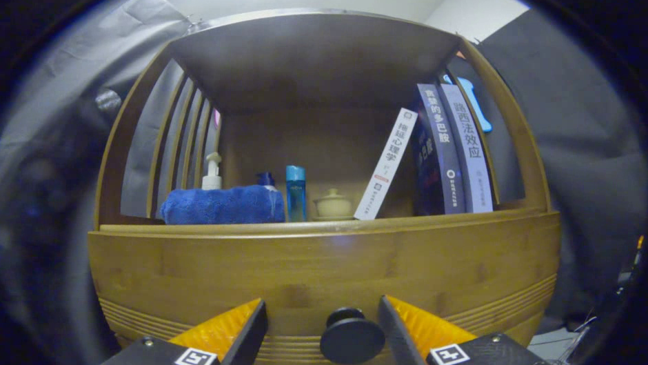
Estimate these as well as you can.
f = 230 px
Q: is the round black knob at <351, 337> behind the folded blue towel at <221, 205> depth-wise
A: Nope
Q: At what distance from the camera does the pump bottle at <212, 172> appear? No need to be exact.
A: Around 0.45 m
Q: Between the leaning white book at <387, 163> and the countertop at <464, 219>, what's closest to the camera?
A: The countertop
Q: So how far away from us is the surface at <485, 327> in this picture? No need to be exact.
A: Around 0.12 m
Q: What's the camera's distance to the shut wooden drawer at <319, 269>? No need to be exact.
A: Around 0.14 m
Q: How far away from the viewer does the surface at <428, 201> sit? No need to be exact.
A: Around 0.38 m
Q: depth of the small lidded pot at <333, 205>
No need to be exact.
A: Around 0.43 m
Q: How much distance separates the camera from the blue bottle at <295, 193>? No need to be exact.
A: Around 0.46 m
